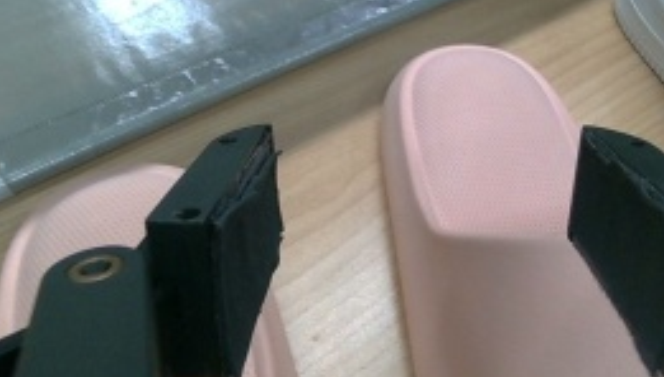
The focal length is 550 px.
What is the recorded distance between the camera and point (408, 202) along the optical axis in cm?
21.8

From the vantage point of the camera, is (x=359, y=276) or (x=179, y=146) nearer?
(x=359, y=276)

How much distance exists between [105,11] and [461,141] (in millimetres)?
205

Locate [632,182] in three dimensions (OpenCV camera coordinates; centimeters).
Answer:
(4.9, -0.1, 8.6)

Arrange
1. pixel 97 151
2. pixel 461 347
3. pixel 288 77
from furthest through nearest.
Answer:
pixel 288 77
pixel 97 151
pixel 461 347

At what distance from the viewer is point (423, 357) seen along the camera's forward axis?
0.194 meters

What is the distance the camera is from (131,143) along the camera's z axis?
26.1 centimetres

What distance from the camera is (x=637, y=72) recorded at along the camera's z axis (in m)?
0.299

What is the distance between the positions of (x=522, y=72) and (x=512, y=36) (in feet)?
0.218

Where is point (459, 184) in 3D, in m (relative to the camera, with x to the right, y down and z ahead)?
(0.052, -0.002, 0.219)

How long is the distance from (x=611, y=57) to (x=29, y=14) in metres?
0.320

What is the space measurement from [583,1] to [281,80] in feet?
0.661

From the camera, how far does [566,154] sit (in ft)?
0.749

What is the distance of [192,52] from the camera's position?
0.957 ft

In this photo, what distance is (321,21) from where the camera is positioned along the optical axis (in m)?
0.308

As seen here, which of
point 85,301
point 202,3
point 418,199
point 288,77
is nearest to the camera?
point 85,301

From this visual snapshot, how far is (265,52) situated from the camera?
0.292m

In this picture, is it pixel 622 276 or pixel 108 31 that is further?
pixel 108 31

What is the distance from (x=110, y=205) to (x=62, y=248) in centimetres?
2.1

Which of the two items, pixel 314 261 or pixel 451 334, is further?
pixel 314 261

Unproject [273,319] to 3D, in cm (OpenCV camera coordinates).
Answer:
(-2.1, 4.8, 20.9)

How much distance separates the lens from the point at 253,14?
12.19 inches

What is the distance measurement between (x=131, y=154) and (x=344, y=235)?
4.08 inches
